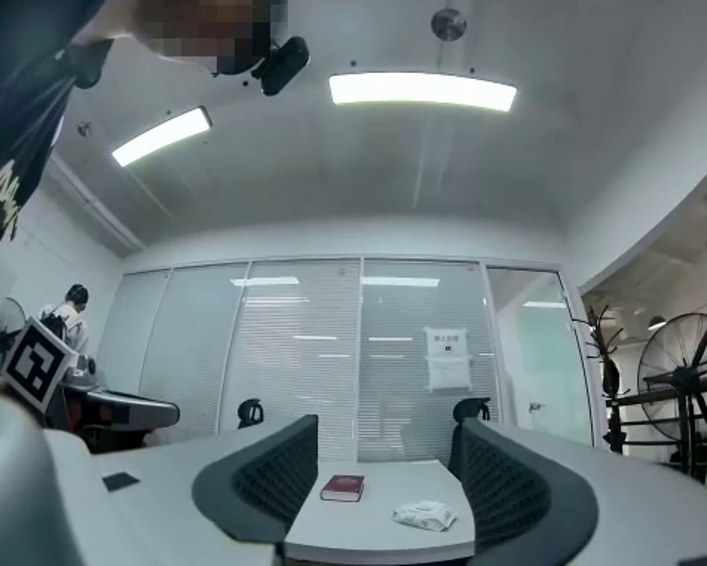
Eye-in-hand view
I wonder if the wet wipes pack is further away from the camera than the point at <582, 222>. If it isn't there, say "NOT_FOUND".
No
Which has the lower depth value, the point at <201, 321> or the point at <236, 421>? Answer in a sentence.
Between the point at <236, 421> and the point at <201, 321>, the nearer to the camera turns out to be the point at <236, 421>.
